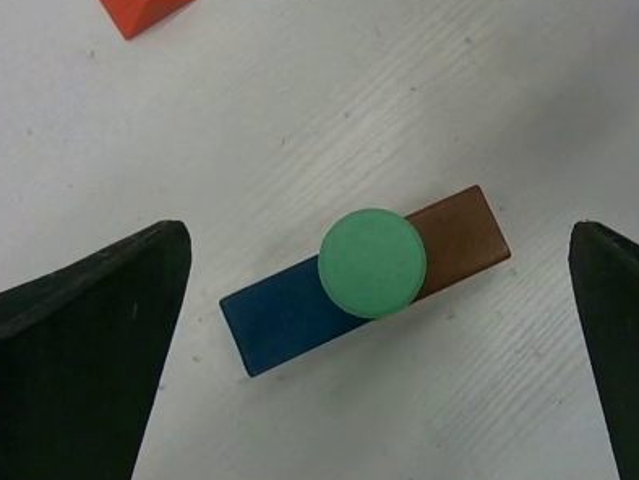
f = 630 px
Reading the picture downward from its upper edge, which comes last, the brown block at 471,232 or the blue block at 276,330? the blue block
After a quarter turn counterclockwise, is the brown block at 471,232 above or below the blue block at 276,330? above
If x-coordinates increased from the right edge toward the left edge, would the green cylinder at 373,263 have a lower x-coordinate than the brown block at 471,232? no
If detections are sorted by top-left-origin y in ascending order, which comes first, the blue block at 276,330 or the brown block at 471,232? the brown block
